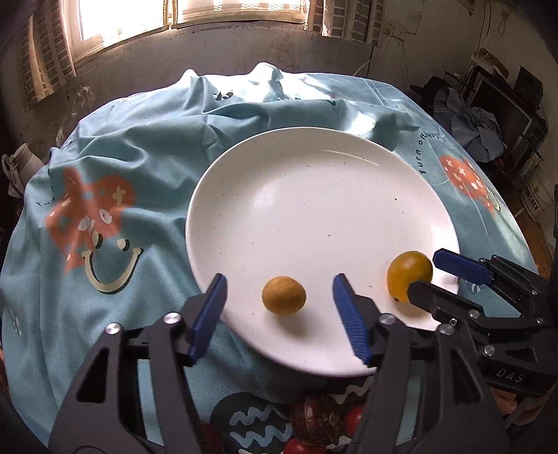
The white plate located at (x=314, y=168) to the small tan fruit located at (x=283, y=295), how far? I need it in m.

0.162 m

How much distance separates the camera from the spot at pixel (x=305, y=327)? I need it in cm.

Looks like 13.9 cm.

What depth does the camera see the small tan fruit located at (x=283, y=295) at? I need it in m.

Maybe 0.119 m.

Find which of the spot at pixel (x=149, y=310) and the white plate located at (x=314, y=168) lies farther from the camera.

That's the white plate located at (x=314, y=168).

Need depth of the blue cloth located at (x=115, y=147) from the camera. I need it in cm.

It's about 19.0 cm away.

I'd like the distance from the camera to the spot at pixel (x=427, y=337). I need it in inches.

The spot at pixel (x=427, y=337) sits about 2.4 in away.

